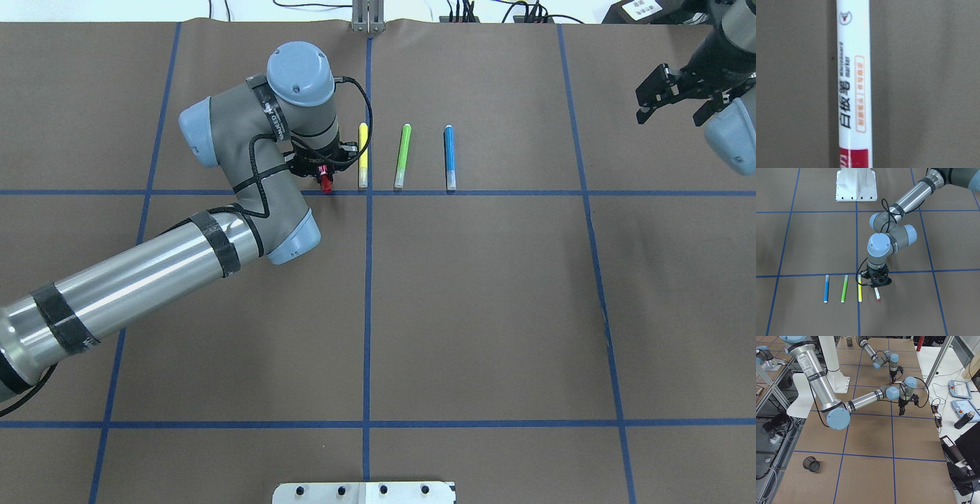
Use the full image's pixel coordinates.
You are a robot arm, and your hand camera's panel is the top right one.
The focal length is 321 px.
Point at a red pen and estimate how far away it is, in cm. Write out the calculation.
Position in the image: (854, 93)
Edges: (838, 88), (871, 88)
Apparent span = 871 − 838 = 33 px
Actual span ≈ 1.4 cm
Depth = focal length × actual span / apparent span = 321 × 1.4 / 33 = 13.6 cm
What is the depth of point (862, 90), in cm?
13.8
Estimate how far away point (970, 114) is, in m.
0.158
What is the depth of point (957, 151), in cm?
15.6
